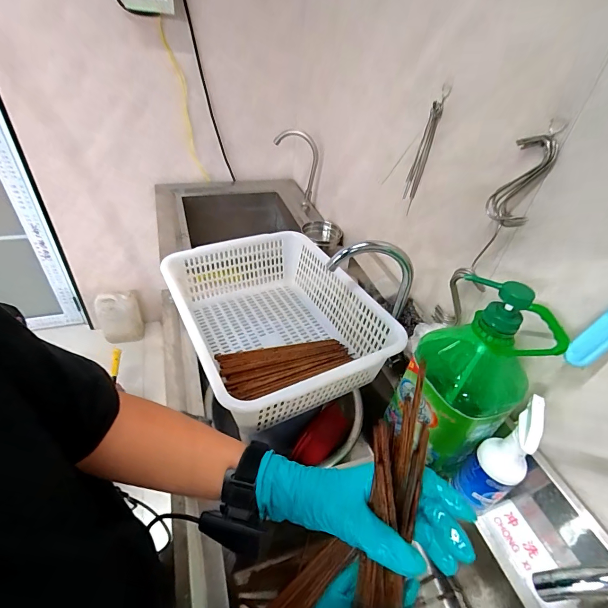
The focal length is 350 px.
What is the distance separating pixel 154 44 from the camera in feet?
3.64

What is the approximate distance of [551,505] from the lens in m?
0.55

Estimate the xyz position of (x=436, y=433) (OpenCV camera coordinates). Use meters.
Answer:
(0.209, 0.204, 0.555)

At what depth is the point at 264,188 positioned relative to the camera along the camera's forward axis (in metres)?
1.48

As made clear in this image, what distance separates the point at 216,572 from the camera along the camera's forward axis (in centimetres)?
50.7

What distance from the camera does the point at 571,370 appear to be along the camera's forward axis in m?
0.53

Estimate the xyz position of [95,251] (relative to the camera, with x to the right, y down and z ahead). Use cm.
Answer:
(-89.3, -22.3, 150.6)

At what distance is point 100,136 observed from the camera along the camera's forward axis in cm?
125.3

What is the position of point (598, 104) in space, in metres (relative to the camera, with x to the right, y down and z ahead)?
(0.370, -0.251, 0.442)

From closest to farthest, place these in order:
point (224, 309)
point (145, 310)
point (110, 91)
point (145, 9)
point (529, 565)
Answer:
point (529, 565)
point (224, 309)
point (145, 9)
point (110, 91)
point (145, 310)

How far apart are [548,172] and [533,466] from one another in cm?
47.5

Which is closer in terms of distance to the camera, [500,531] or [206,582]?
[206,582]

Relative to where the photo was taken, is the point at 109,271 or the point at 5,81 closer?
the point at 5,81

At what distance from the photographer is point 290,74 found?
119.1 cm

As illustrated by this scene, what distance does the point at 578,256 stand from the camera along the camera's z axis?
19.74 inches

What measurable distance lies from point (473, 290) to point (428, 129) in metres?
0.35

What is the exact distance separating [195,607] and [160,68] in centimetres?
140.7

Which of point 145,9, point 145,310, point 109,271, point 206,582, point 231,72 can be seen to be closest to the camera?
point 206,582

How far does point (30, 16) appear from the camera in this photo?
104.9cm

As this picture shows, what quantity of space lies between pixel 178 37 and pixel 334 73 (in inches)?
20.63

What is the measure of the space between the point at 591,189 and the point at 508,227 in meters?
0.13

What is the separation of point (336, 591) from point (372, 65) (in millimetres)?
1019

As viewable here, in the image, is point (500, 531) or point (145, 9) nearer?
point (500, 531)
